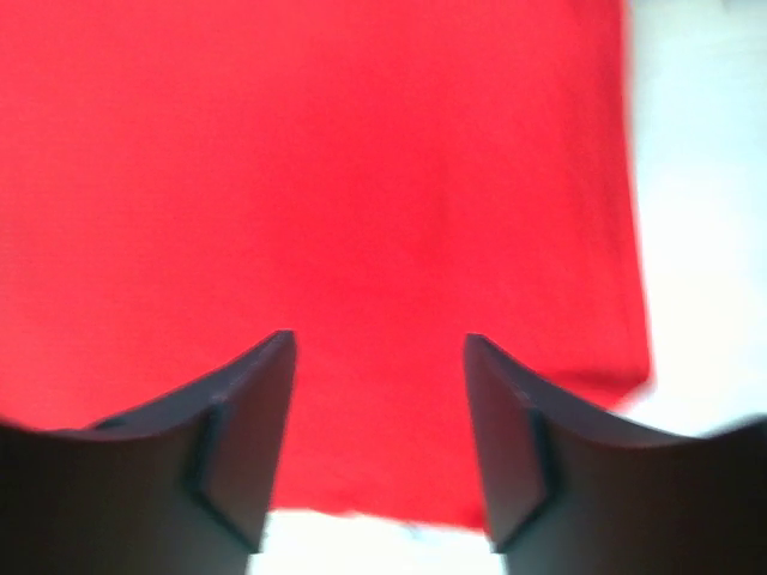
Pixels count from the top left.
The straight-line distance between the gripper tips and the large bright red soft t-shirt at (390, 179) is 17cm.
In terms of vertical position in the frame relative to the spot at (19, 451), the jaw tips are further up.
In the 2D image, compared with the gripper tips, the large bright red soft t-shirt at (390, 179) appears higher.
